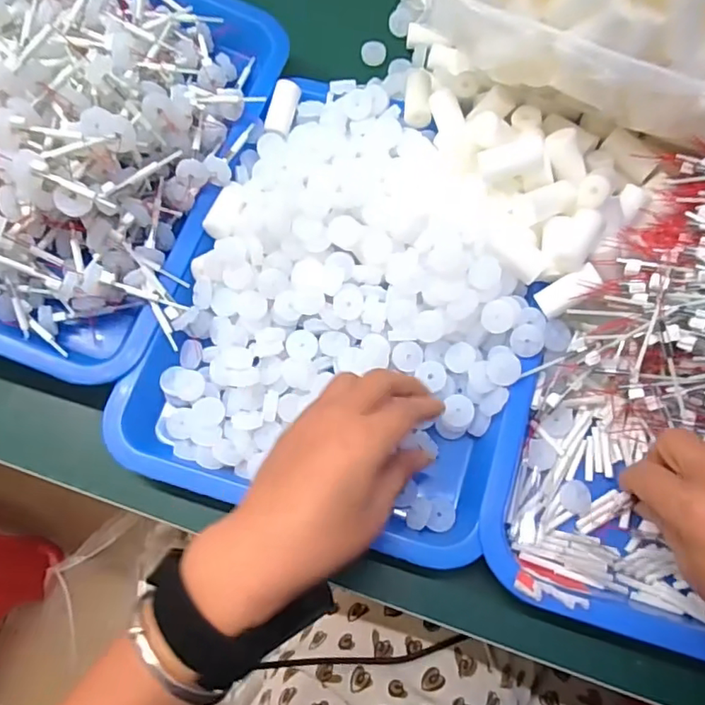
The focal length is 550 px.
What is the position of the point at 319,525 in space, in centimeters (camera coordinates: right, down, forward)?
(-1.5, 8.3, 25.7)

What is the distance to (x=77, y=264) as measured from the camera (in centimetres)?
37.6

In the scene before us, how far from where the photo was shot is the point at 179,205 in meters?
0.412

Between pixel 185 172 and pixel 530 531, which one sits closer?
pixel 530 531

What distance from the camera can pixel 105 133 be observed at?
0.343 meters

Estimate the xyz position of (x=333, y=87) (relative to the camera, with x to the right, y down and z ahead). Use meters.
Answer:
(-0.014, -0.203, 0.442)

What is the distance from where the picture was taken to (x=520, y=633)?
339mm

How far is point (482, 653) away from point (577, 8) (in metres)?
0.432

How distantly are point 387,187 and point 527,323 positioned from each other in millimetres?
138

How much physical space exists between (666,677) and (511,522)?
120 millimetres

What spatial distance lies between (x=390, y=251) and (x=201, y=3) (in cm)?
26.5

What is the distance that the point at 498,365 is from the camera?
13.96 inches

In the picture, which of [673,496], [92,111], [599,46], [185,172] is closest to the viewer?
[673,496]

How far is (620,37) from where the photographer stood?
31.8cm

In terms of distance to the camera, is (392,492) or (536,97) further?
(536,97)

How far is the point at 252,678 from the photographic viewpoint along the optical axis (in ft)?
1.580

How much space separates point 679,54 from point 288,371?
296 millimetres

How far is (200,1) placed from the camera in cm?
46.1

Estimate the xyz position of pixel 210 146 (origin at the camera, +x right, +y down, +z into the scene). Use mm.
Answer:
(-104, -150, 419)

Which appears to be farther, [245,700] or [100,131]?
[245,700]

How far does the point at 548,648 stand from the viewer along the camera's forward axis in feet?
1.095

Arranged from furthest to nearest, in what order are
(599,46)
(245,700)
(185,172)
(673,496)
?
(245,700) → (185,172) → (599,46) → (673,496)

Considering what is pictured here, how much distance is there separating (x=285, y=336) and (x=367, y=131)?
17.1 centimetres
